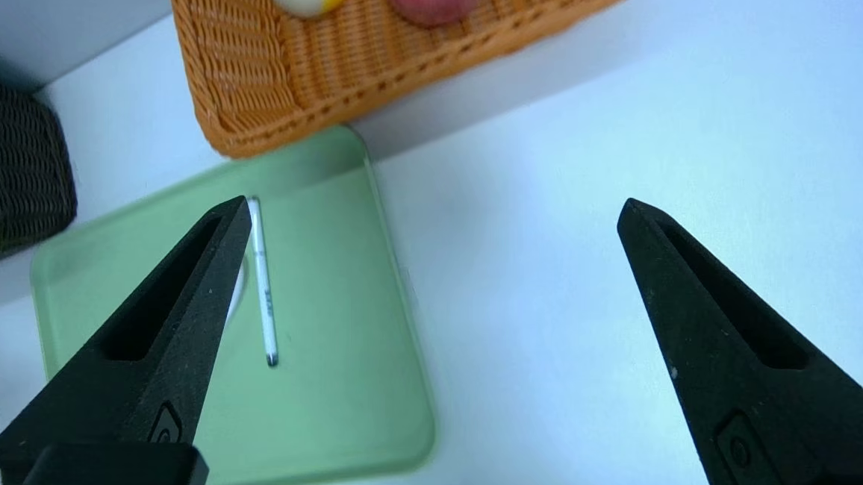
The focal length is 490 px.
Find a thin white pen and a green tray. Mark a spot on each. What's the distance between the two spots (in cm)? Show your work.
Thin white pen: pixel (262, 278), depth ≈ 39.4 cm
Green tray: pixel (322, 418), depth ≈ 37.7 cm
Offset across the image ≈ 11.9 cm
Depth offset = 39.4 − 37.7 = 1.7 cm
Straight-line distance = √(offset across the image² + depth offset²) = √(11.9² + 1.7²) = 12.0 cm
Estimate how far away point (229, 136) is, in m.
0.318
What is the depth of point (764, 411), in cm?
6.8
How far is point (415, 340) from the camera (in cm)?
35.2
